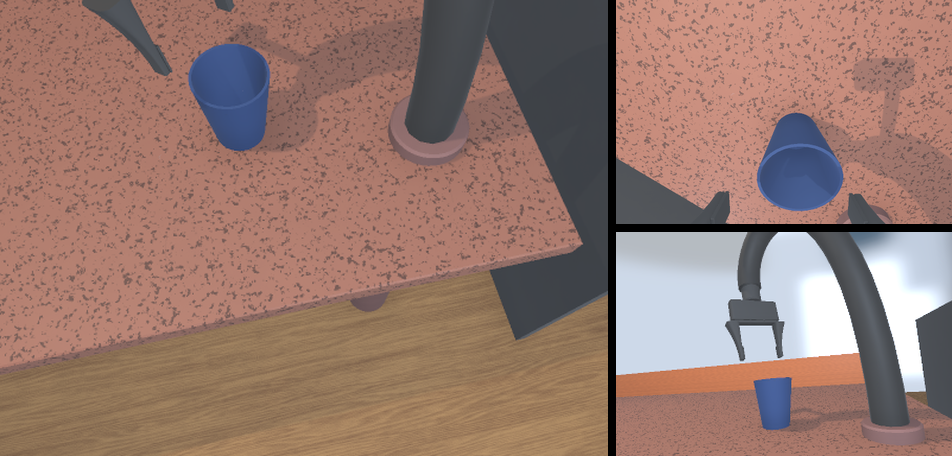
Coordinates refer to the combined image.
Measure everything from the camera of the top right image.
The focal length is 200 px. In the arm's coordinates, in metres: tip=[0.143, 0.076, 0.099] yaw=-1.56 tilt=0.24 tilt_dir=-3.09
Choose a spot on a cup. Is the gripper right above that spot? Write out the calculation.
Cup: at (798, 166)
Spot straight below the gripper: (787, 118)
Error right in the image ≈ 0.014 m
Error up in the image ≈ -0.052 m
Image right, in the arm's axes = (cos(yaw), sin(yaw)) = (cos(-1.56), sin(-1.56)) = (0.011, -1.000)
Image up, in the arm's axes = (-sin(yaw), cos(yaw)) = (1.000, 0.011)
Move = error right · image right + error up · image up = 0.014 · (0.011, -1.000) + (-0.052) · (1.000, 0.011) = (-0.052, -0.015) m
Target = tip + move = (0.143, 0.076) + (-0.052, -0.015) = (0.091, 0.061) m
Length of the move = √((-0.052)² + (-0.015)²) = 0.054 m
Lined up (within 0.02 m)? 0.054 ≥ 0.02, so no
